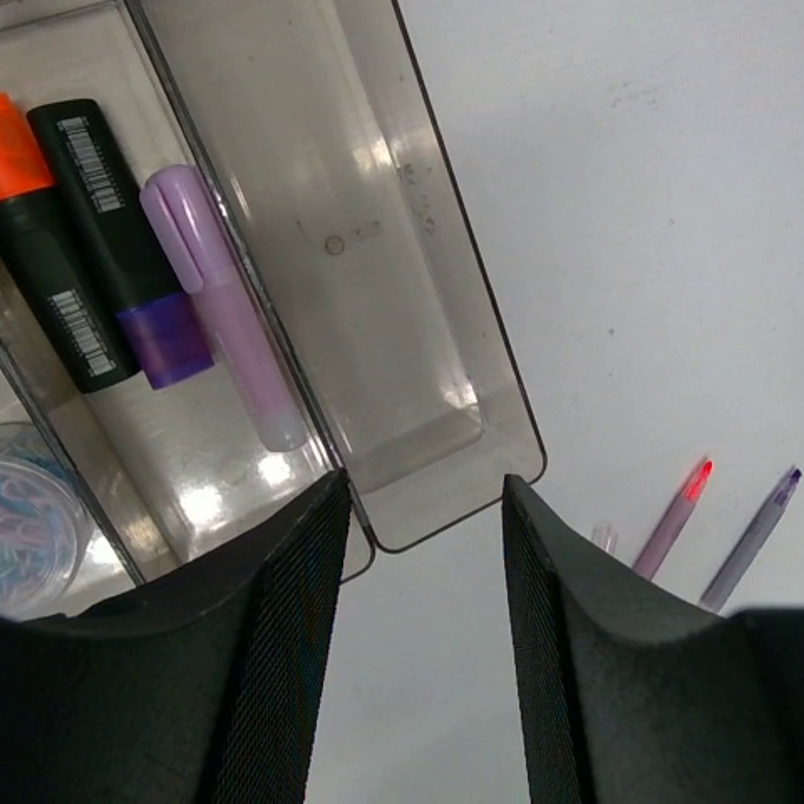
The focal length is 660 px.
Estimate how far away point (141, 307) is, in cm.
24.3
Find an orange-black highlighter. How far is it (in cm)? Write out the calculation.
Pixel: (15, 201)
Edges: (1, 258), (65, 225)
Size in pixels = √((65 − 1)² + (258 − 225)²) = 72 px
True size ≈ 2.5 cm
Distance = focal length × true size ÷ size in pixels = 660 × 2.5 ÷ 72 = 22.9 cm
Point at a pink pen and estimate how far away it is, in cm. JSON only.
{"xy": [672, 511], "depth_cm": 37.6}
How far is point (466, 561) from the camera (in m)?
0.339
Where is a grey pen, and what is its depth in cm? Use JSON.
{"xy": [752, 526], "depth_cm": 40.1}
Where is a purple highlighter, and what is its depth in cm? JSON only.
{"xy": [225, 302], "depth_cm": 25.1}
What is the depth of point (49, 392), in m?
0.235
